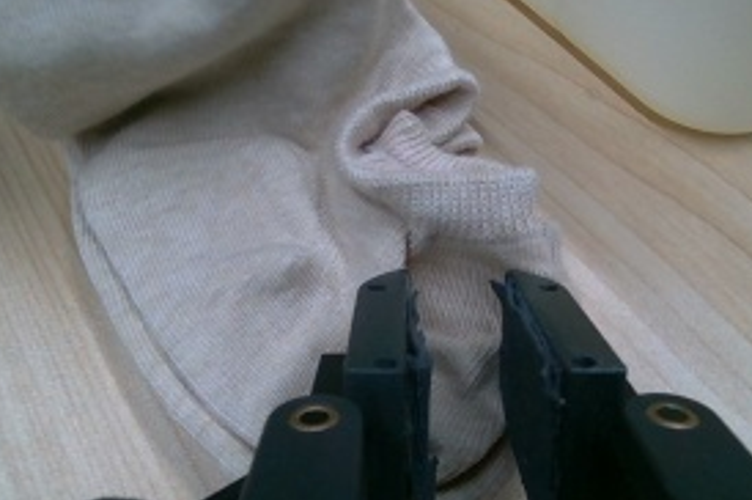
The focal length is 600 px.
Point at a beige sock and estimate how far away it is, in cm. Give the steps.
Pixel: (251, 92)
Edges: (95, 283), (440, 38)
Apparent size = √((440 − 95)² + (283 − 38)²) = 423 px
True size ≈ 8.1 cm
Distance = focal length × true size / apparent size = 600 × 8.1 / 423 = 11.5 cm
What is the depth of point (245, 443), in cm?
9.1
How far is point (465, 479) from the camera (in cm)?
9.2
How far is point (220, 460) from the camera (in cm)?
9.1
